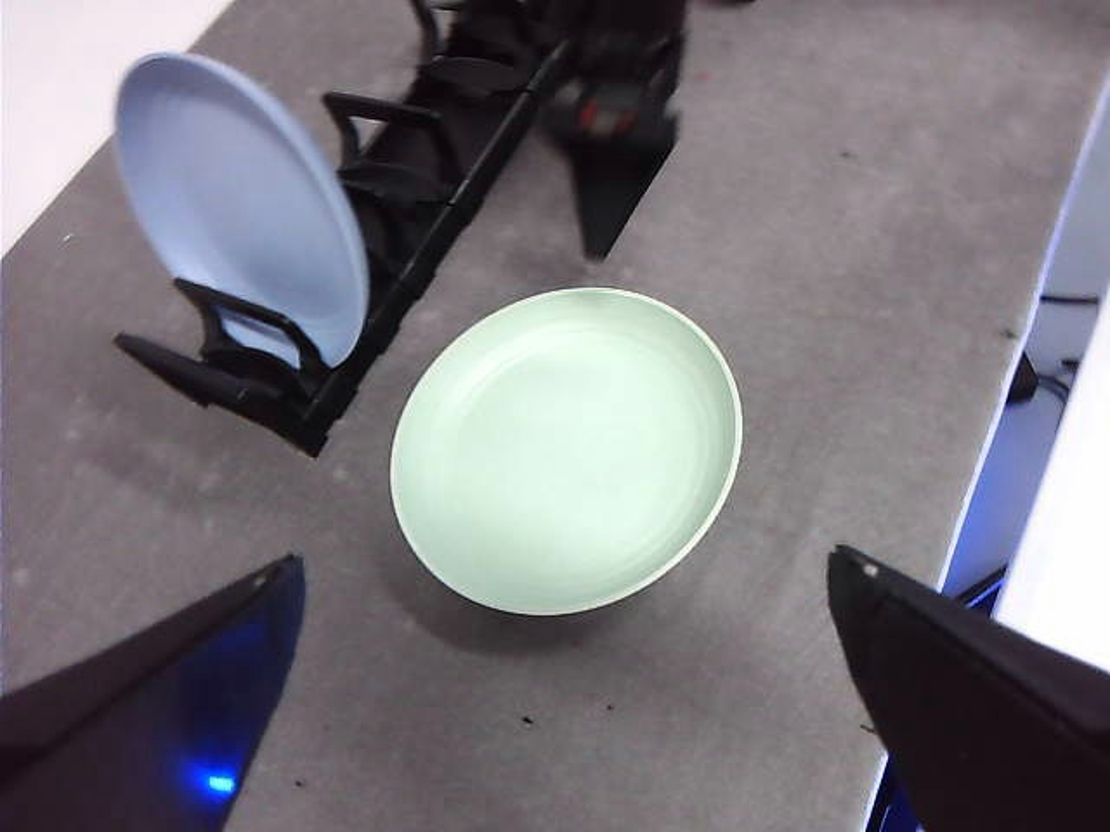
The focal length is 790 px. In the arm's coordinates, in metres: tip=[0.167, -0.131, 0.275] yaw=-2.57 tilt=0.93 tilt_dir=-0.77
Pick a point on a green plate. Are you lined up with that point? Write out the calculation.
Green plate: at (564, 451)
Going straight down, the gripper lands at: (747, 775)
Error right in the image ≈ -0.083 m
Error up in the image ≈ 0.172 m
Image right, in the arm's axes = (cos(yaw), sin(yaw)) = (cos(-2.57), sin(-2.57)) = (-0.841, -0.541)
Image up, in the arm's axes = (-sin(yaw), cos(yaw)) = (0.541, -0.841)
Move = error right × image right + error up × image up = -0.083 × (-0.841, -0.541) + 0.172 × (0.541, -0.841) = (0.163, -0.100) m
New position = tip + move = (0.167, -0.131) + (0.163, -0.100) = (0.330, -0.231) m
Length of the move = √(0.163² + (-0.100)²) = 0.191 m
Lined up (within 0.02 m)? 0.191 ≥ 0.02, so no
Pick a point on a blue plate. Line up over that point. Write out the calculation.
Blue plate: at (235, 198)
Going straight down, the gripper lands at: (747, 775)
Error right in the image ≈ -0.262 m
Error up in the image ≈ 0.323 m
Image right, in the arm's axes = (cos(yaw), sin(yaw)) = (cos(-2.57), sin(-2.57)) = (-0.841, -0.541)
Image up, in the arm's axes = (-sin(yaw), cos(yaw)) = (0.541, -0.841)
Move = error right × image right + error up × image up = -0.262 × (-0.841, -0.541) + 0.323 × (0.541, -0.841) = (0.395, -0.130) m
New position = tip + move = (0.167, -0.131) + (0.395, -0.130) = (0.562, -0.261) m
Length of the move = √(0.395² + (-0.130)²) = 0.416 m
Lined up to begin with (within 0.02 m)? 0.416 ≥ 0.02, so no
